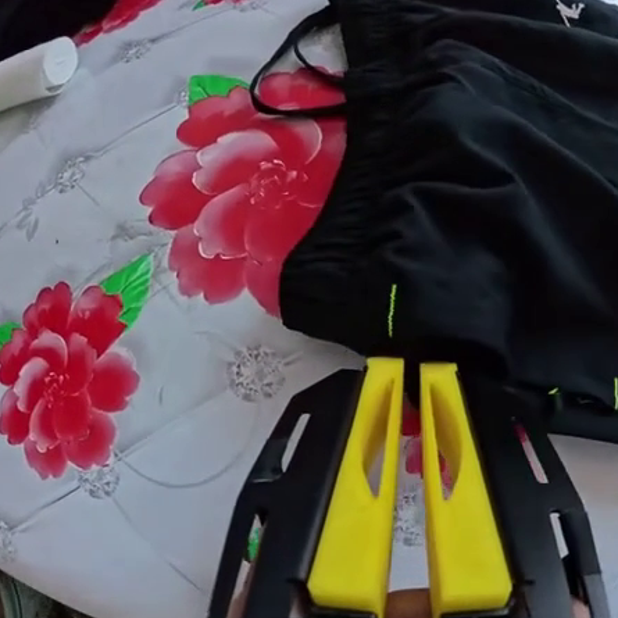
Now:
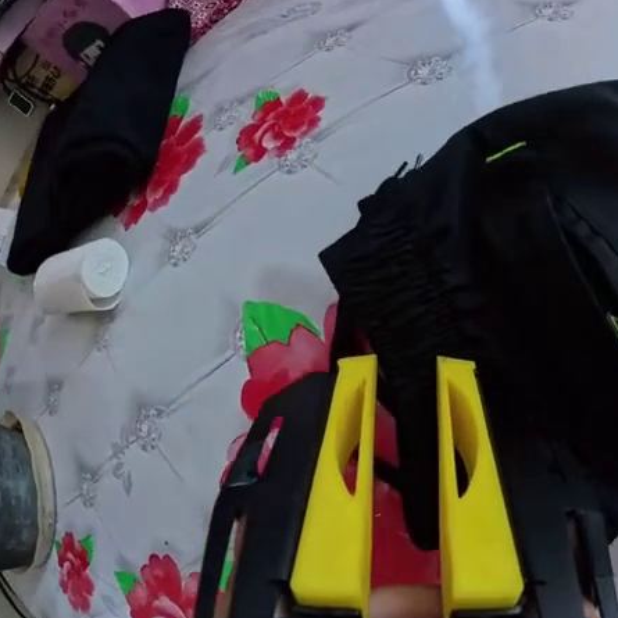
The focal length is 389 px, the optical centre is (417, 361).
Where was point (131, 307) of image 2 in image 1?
[72, 95]
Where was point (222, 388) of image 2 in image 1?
[160, 128]
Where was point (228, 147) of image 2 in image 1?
out of view
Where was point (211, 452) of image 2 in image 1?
[137, 174]
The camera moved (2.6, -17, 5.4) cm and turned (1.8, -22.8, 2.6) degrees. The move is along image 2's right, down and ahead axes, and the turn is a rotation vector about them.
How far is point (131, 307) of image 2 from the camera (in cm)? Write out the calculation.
Same point in image 1: (72, 95)
Lens distortion: too large to triangulate
Estimated depth ≈ 26.6 cm
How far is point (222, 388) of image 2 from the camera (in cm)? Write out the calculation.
Same point in image 1: (160, 128)
Lens distortion: too large to triangulate
Estimated depth ≈ 22.3 cm
